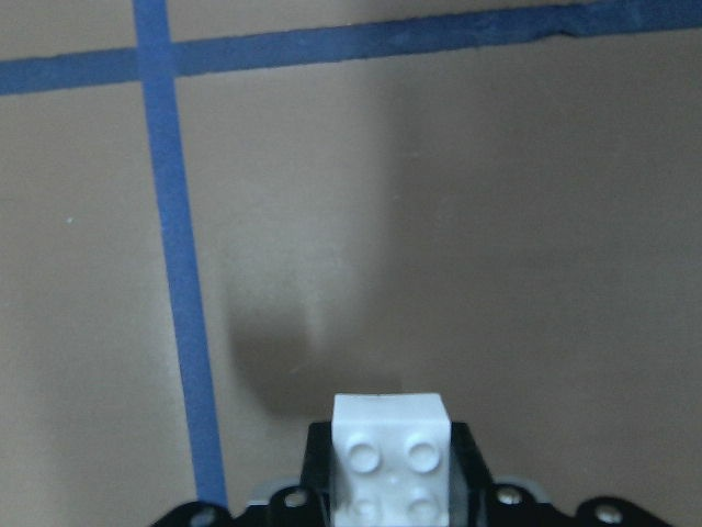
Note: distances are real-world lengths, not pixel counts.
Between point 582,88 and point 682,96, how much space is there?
0.03 metres

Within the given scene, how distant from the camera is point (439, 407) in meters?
0.14

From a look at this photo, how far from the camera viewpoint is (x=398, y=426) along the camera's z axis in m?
0.14

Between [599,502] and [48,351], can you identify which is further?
[48,351]

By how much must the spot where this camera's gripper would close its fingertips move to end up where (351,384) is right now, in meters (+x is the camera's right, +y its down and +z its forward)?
(-0.013, -0.015, 0.019)

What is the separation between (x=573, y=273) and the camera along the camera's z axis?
17.2cm

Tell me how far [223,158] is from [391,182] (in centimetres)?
5.7

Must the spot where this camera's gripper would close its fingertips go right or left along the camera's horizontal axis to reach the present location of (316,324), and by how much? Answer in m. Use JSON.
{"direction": "left", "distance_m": 0.026}

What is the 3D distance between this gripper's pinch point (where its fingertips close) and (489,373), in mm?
43

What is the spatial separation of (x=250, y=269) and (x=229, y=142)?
44 millimetres

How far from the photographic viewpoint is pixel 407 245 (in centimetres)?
17.2

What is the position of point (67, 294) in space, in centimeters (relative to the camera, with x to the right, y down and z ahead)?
(-10.1, 1.1, 17.8)

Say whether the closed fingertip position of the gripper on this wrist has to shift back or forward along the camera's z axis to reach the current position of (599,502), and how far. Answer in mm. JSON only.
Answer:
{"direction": "back", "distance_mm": 53}

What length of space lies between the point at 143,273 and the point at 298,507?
10.4cm

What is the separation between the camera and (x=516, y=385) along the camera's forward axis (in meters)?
0.18

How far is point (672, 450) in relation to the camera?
0.588ft

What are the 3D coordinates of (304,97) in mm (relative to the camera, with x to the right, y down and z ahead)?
(-17, -54, 167)

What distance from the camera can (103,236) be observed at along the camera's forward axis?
6.91 inches

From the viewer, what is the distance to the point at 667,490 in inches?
7.13

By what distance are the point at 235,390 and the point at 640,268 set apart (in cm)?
14.6

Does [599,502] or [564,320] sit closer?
[599,502]

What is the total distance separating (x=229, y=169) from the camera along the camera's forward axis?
0.17 metres

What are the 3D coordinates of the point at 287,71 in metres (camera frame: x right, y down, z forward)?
(-0.022, -0.062, 0.166)

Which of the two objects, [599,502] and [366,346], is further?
[366,346]

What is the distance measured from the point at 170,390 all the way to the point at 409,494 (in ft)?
0.31
